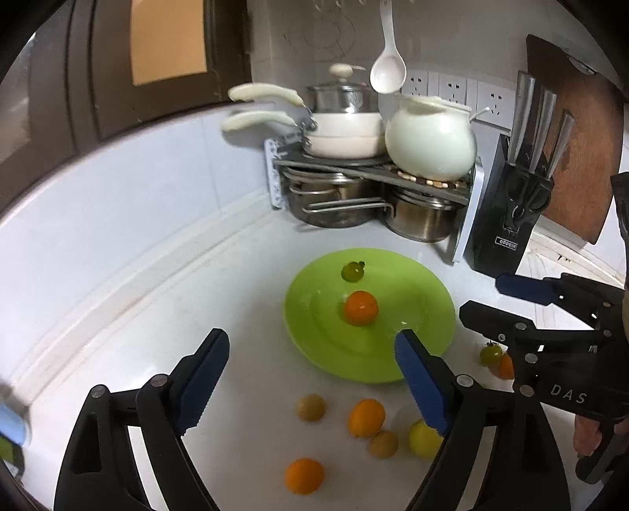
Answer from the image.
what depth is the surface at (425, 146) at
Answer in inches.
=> About 11.2 in.
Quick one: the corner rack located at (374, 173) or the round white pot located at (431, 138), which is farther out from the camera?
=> Looks like the corner rack.
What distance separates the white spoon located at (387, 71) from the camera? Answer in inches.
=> Looks like 12.4 in.
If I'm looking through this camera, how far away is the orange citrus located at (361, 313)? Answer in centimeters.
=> Estimated at 26.7 cm.
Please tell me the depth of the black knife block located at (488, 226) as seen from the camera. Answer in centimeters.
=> I'd say 30.9 cm.
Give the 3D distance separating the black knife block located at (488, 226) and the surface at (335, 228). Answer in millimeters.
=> My estimate is 289 mm.
